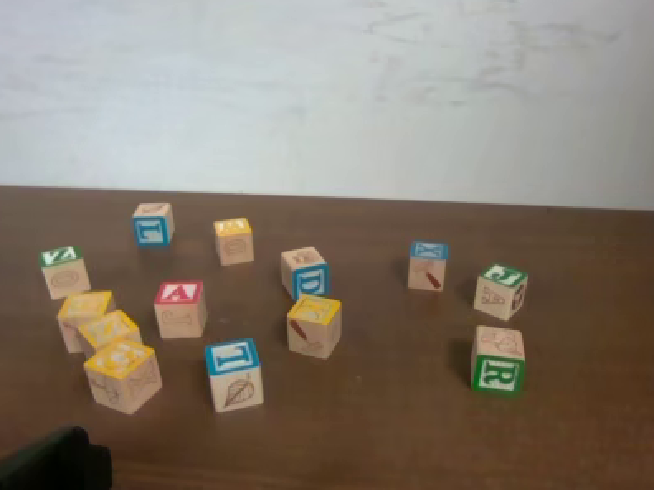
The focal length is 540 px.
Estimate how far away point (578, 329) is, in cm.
41.4
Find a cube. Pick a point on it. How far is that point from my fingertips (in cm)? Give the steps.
Where the fingertips would meet: pixel (355, 460), depth ≈ 9.5 cm
Cube: pixel (235, 375), depth ≈ 32.1 cm
Forward = object depth − fingertip depth = 32.1 − 9.5 = 22.6 cm
Right of the fingertips ≈ -7.3 cm
Down from the fingertips ≈ 3.2 cm
Straight-line distance = √(forward² + right² + down²) = √(22.6² + (-7.3)² + 3.2²) = 24.0 cm
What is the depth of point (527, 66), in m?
0.542
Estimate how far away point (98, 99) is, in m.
0.581
